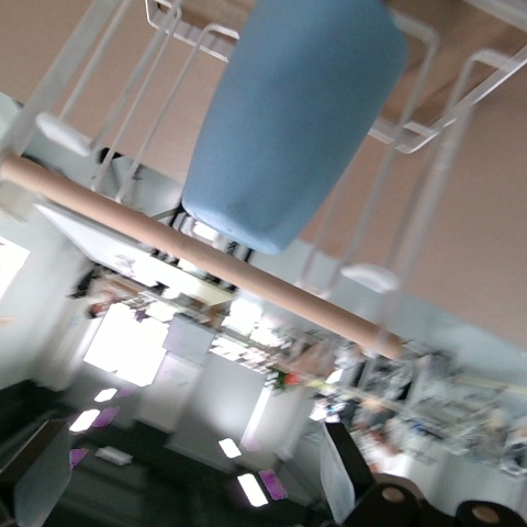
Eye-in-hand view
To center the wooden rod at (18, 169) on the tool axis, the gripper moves 9.3 cm left and 10.7 cm up.
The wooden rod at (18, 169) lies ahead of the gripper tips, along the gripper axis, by 5.6 cm.
